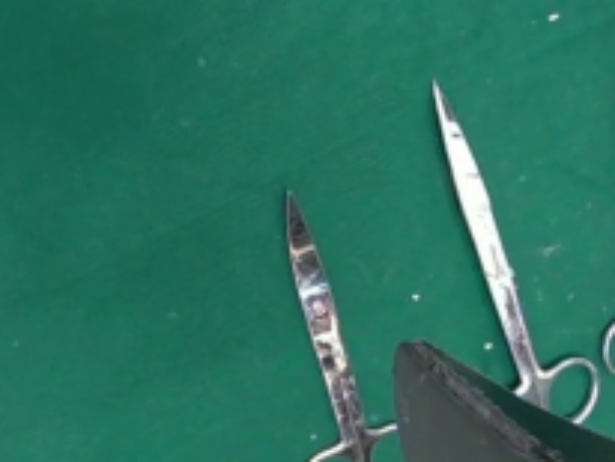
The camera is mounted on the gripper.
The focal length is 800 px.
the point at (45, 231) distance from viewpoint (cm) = 24.8
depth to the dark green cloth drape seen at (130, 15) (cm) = 23.8
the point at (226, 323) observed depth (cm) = 27.8
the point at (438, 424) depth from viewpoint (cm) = 12.4
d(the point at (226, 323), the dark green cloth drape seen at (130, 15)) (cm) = 10.9
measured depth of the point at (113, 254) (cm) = 25.8
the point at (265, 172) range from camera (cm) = 26.6
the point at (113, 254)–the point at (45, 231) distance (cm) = 2.4
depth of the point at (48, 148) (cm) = 24.1
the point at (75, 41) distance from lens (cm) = 23.5
